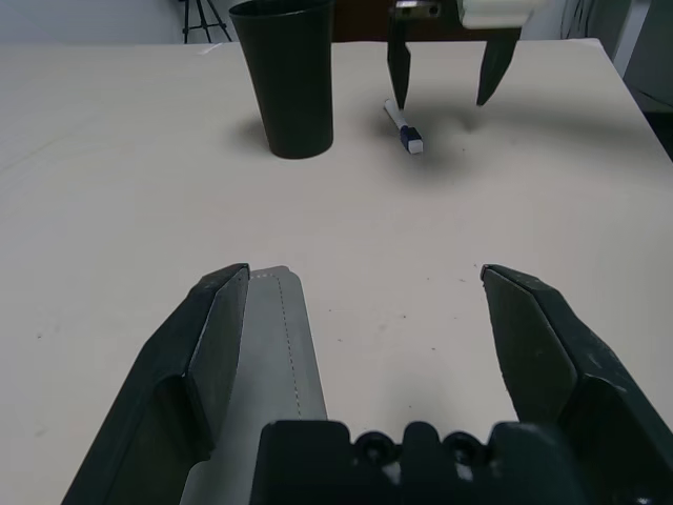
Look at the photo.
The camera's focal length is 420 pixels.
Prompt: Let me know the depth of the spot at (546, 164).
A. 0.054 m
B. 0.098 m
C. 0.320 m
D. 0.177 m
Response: C.

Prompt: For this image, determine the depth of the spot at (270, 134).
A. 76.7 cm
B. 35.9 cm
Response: B.

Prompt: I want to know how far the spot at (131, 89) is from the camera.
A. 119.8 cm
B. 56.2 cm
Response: B.

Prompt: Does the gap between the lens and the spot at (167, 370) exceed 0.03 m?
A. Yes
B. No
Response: A.

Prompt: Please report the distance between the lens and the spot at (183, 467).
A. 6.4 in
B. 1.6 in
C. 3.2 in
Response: C.

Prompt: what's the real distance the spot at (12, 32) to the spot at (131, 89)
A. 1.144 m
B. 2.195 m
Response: A.

